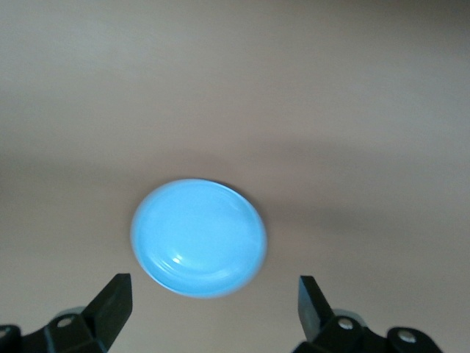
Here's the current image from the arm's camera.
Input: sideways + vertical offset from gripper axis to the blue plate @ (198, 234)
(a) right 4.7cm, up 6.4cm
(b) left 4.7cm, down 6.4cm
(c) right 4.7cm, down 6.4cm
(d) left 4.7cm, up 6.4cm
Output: (b)
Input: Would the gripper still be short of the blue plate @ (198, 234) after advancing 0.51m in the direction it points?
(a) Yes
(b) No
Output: (b)
